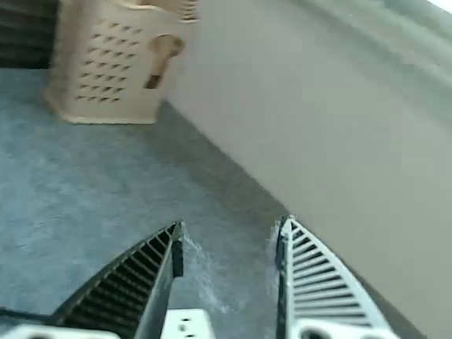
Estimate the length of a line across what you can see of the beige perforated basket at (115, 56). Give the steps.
Real span ≈ 14.7 cm
Edges: (53, 56), (176, 56)
Span in pixels = 176 - 53 = 123 px
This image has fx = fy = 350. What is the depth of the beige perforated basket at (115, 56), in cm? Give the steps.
Distance = focal length · real span / span in pixels = 350 · 14.7 / 123 = 41.8 cm
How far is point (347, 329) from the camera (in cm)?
7.7
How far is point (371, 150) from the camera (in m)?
0.424
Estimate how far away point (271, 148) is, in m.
0.497
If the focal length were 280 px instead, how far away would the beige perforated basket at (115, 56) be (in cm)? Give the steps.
Distance = focal length · real span / span in pixels = 280 · 14.7 / 123 = 33.5 cm
